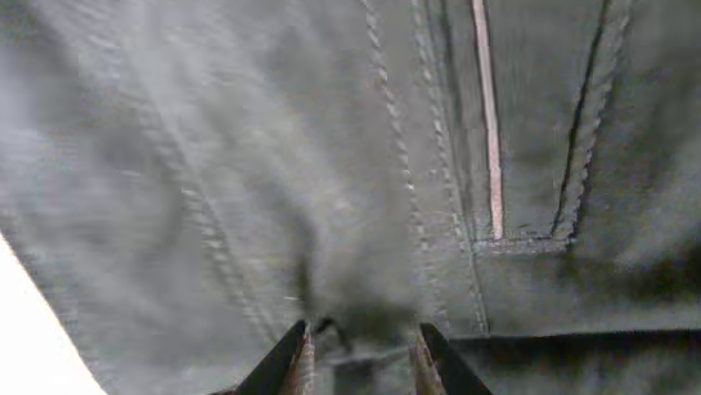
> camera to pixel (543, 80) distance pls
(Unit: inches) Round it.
Roughly 3 inches from the viewpoint.
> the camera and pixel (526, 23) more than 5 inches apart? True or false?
False.
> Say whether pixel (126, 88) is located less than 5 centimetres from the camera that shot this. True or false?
False.
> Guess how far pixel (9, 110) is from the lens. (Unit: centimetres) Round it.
The camera is 10 centimetres from pixel (9, 110).
